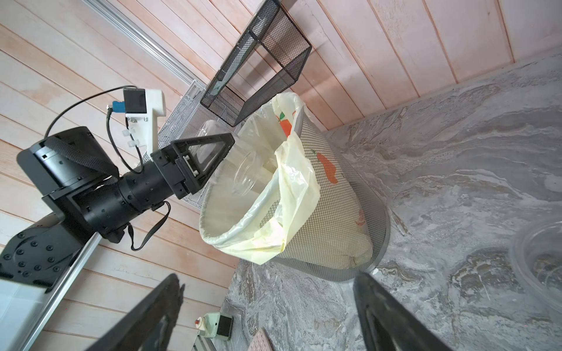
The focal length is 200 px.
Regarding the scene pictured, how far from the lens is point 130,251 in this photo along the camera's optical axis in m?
0.613

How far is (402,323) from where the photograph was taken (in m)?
0.064

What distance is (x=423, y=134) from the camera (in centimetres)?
41.3

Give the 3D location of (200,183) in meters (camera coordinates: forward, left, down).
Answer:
(0.250, 0.088, 0.012)

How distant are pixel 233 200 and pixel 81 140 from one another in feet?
0.835

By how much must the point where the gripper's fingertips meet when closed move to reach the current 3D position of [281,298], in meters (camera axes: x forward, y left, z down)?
(0.403, -0.029, 0.247)

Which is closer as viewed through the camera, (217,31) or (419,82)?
(419,82)

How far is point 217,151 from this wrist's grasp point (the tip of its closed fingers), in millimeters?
194

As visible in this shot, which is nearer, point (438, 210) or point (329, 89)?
point (438, 210)

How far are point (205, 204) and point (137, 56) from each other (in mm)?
620

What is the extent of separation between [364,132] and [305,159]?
42.1cm

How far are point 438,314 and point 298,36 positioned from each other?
1.789 ft

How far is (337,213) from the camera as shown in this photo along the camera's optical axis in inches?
11.84

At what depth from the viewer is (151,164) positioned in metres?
0.254

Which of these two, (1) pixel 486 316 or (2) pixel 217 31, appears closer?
(1) pixel 486 316

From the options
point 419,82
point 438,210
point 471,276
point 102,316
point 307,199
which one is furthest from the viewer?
point 102,316

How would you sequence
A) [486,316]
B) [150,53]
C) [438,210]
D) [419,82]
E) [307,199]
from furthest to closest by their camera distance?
1. [150,53]
2. [419,82]
3. [438,210]
4. [486,316]
5. [307,199]

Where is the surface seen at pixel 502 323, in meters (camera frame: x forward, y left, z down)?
(0.230, -0.273, 0.165)

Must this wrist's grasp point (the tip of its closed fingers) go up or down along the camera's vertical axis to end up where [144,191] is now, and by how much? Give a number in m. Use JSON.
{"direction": "up", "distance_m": 0.029}

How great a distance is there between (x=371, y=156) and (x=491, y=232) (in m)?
0.252

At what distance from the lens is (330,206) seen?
28.5cm

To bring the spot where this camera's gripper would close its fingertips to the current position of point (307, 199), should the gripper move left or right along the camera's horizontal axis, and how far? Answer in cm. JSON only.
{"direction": "right", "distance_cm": 3.8}

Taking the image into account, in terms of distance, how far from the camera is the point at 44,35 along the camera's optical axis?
0.560 metres

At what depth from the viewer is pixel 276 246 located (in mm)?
234

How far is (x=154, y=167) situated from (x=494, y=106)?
55.3cm

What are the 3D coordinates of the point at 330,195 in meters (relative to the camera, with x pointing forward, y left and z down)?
(0.284, -0.088, 0.030)

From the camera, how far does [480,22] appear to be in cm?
34.3
